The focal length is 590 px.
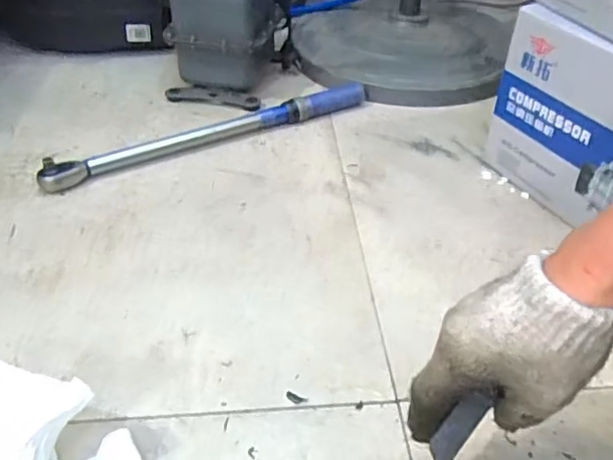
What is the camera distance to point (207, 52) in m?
0.91

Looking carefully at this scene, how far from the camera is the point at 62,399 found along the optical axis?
0.43 meters

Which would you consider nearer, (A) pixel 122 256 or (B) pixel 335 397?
(B) pixel 335 397

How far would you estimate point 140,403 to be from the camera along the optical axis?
0.53 metres

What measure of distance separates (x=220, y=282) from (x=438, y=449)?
0.34m

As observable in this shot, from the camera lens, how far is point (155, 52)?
1.06 m

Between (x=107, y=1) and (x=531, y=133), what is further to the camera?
(x=107, y=1)

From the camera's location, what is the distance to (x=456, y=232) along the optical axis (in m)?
0.72

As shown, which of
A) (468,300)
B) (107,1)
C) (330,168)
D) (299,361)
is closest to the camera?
(468,300)

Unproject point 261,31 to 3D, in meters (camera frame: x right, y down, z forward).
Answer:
(-0.068, -0.301, 0.895)

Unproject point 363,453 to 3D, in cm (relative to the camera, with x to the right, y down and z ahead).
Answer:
(4.8, 18.8, 49.6)

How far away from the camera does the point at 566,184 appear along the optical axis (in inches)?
28.18

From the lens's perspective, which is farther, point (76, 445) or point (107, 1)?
point (107, 1)

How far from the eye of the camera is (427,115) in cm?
94.9

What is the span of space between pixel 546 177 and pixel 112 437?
0.58 m

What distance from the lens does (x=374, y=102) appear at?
0.97 meters

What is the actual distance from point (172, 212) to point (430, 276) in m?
0.32

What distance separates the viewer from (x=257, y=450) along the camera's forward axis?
495 millimetres

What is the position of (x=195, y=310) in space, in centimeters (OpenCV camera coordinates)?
(-11.7, 8.5, 61.9)

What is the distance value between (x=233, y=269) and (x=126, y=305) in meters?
0.12

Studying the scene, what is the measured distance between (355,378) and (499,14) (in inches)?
41.96

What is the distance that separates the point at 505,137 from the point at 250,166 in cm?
34.8

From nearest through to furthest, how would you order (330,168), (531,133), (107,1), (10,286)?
(10,286)
(531,133)
(330,168)
(107,1)
